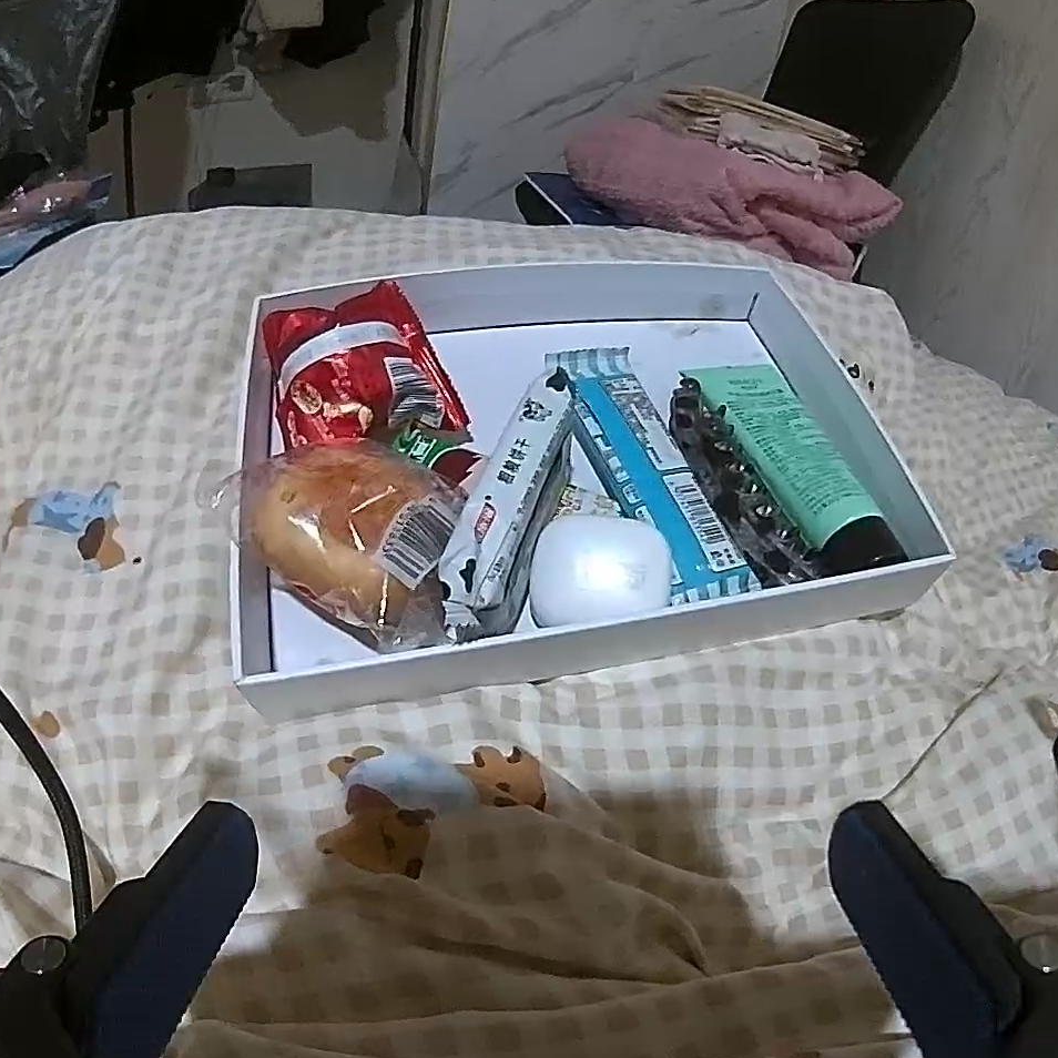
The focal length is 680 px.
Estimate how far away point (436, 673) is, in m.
0.212
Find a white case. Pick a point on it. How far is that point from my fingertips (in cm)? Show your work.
Where the fingertips would meet: pixel (538, 790), depth ~ 13.1 cm
White case: pixel (597, 571), depth ~ 22.9 cm
Ahead = object depth - fingertip depth = 22.9 - 13.1 = 9.8 cm
Right of the fingertips ~ 2.0 cm
Down from the fingertips ~ -4.9 cm
Total distance = sqrt(ahead**2 + right**2 + down**2) = sqrt(9.8**2 + 2.0**2 + (-4.9)**2) = 11.1 cm
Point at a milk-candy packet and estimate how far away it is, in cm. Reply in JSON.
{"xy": [509, 511], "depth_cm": 20.5}
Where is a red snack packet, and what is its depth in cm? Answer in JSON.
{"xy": [353, 370], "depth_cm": 24.6}
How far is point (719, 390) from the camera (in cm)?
30.3
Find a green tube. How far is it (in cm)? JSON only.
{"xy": [792, 455], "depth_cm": 27.1}
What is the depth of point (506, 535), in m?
0.203
